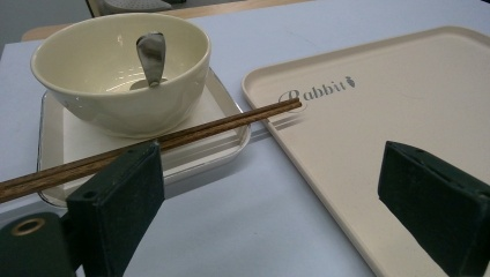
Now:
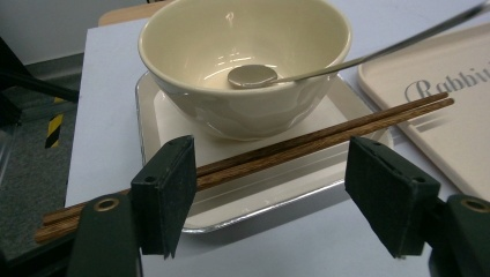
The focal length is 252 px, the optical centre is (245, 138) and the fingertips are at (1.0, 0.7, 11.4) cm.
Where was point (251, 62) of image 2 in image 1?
[146, 76]
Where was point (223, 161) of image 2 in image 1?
[108, 152]
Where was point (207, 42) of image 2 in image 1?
[105, 60]
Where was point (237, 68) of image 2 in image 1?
[138, 82]
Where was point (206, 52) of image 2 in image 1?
[103, 69]
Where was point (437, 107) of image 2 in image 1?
[288, 109]
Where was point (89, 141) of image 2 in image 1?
out of view
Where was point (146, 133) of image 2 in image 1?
[46, 134]
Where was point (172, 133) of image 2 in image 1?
[75, 135]
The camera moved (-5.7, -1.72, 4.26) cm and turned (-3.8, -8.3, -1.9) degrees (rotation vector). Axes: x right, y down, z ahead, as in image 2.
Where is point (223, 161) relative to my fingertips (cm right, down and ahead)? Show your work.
Same point in image 1: (108, 152)
Lens distortion: small
With the camera's turn undone = (108, 152) rotated by (3.8, 8.3, 1.9) degrees = (152, 131)
Parallax in x = 152 - 223 = -71 px
Pixels from centre = 152 - 245 = -93 px
Depth = (focal length · move right - pixels from centre · move ahead) / parallax = (252 · (-5.7) - (-93) · 4.26) / (-71) = (-1436.4 - (-396.18)) / (-71) = -1040.22 / (-71) = 14.7 cm
Right of the camera = (x - centre x) · depth / focal length = (223 - 245) · 14.7 / 252 = -1.3 cm
Down from the camera = (y - centre y) · depth / focal length = (161 - 138) · 14.7 / 252 = 1.3 cm
From the fingertips = (right, down, depth) - fingertips = (-1.3, 1.3, 14.7) - (1.0, 0.7, 11.4) = (-2.3, 0.6, 3.3) cm
Between the fingers? no
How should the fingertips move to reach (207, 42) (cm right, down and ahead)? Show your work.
Same point in image 1: (105, 60)
Lens distortion: small
With the camera's turn undone = (105, 60) rotated by (3.8, 8.3, 1.9) degrees = (150, 43)
Parallax in x = 150 - 207 = -57 px
Pixels from centre = 150 - 245 = -95 px
Depth = (focal length · move right - pixels from centre · move ahead) / parallax = (252 · (-5.7) - (-95) · 4.26) / (-57) = (-1436.4 - (-404.7)) / (-57) = -1031.7 / (-57) = 18.1 cm
Right of the camera = (x - centre x) · depth / focal length = (207 - 245) · 18.1 / 252 = -2.7 cm
Down from the camera = (y - centre y) · depth / focal length = (42 - 138) · 18.1 / 252 = -6.9 cm
From the fingertips = (right, down, depth) - fingertips = (-2.7, -6.9, 18.1) - (1.0, 0.7, 11.4) = (-3.7, -7.6, 6.7) cm
Between the fingers? no
